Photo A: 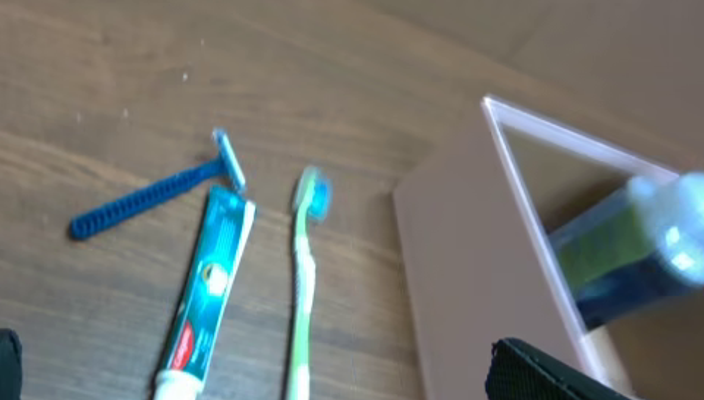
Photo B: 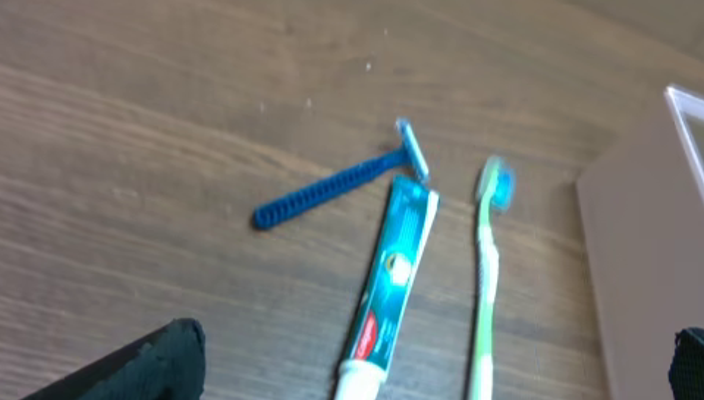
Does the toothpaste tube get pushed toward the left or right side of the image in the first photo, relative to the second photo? left
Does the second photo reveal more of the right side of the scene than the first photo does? no
